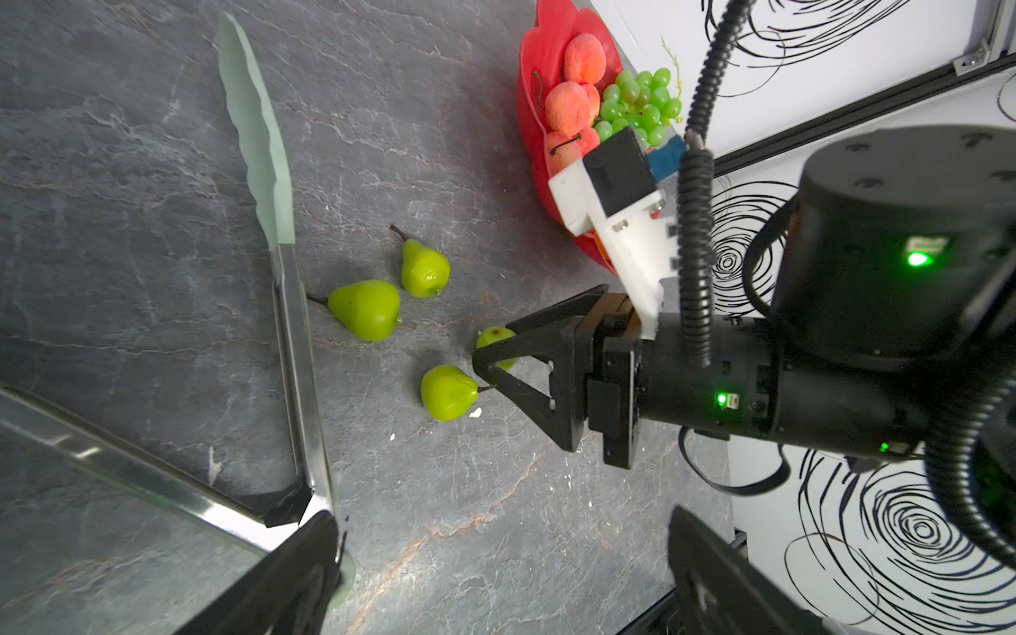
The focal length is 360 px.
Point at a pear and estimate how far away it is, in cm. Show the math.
Location: (425, 263)
Opposite edges: (402, 262), (442, 254)
Size in pixels = √((442 − 402)² + (262 − 254)²) = 41 px
True size ≈ 2.4 cm
Depth = focal length × true size / size in pixels = 360 × 2.4 / 41 = 21.1 cm
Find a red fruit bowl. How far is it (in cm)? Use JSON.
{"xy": [562, 23], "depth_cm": 33.3}
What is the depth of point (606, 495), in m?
0.358
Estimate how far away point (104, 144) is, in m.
0.138
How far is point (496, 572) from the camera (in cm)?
24.8
